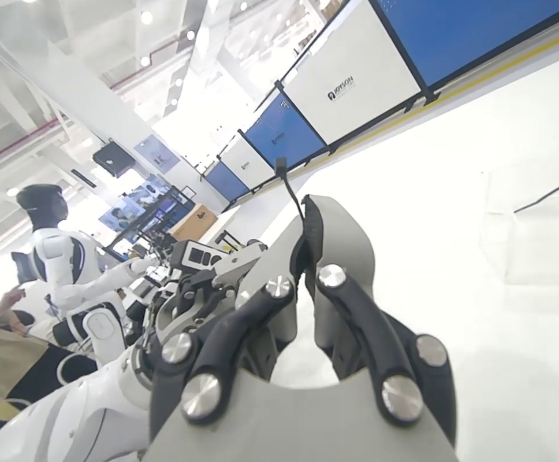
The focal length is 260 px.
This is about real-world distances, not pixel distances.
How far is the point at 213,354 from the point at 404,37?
2266 mm

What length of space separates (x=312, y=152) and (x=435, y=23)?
1.849 m

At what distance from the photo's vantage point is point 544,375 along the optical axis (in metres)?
0.130

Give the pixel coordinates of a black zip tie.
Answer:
[287, 178]

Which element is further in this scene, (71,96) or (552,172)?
(71,96)

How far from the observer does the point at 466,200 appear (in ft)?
0.853

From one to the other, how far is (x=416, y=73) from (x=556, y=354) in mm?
2314

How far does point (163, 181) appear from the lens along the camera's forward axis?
4.039 metres

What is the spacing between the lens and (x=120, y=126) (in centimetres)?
374.7

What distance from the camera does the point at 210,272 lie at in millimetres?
250

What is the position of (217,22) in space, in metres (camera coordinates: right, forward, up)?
(-1.065, 4.642, 3.768)

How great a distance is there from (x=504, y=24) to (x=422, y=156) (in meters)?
1.830

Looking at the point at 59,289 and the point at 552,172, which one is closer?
the point at 552,172

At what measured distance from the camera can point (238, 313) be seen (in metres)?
0.083

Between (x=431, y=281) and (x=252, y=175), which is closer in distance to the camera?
(x=431, y=281)

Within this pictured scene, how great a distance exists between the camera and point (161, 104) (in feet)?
16.761

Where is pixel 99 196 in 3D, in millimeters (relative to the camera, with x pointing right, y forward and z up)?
(-2737, 4554, 574)

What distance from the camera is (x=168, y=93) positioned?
509.6cm
